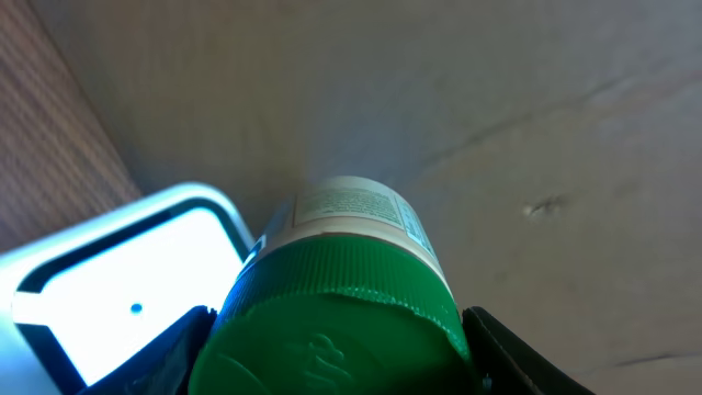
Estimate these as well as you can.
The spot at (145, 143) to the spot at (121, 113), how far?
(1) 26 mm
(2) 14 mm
1
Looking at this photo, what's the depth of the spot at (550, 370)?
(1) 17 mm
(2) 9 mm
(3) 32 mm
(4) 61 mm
4
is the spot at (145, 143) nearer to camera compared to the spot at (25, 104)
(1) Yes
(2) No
2
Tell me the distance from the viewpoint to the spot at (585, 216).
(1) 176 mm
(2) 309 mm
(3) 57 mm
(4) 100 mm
1
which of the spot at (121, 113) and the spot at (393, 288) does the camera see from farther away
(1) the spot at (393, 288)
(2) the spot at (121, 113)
2
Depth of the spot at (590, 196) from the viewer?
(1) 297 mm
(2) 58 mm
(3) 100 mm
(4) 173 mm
4
